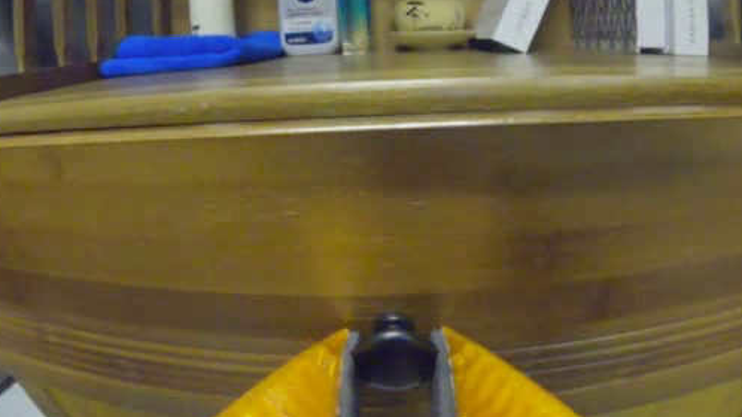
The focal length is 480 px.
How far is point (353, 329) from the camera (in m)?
0.145
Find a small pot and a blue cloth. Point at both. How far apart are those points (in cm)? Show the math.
Small pot: pixel (432, 6), depth: about 41.7 cm
Blue cloth: pixel (148, 54), depth: about 36.5 cm
Difference in the image plane: about 25.1 cm
Depth difference = 41.7 - 36.5 = 5.2 cm
Straight-line distance = sqrt(difference in the image plane^2 + depth difference^2) = sqrt(25.1^2 + 5.2^2) = 25.6 cm
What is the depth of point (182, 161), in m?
0.133
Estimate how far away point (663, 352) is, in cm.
14.9
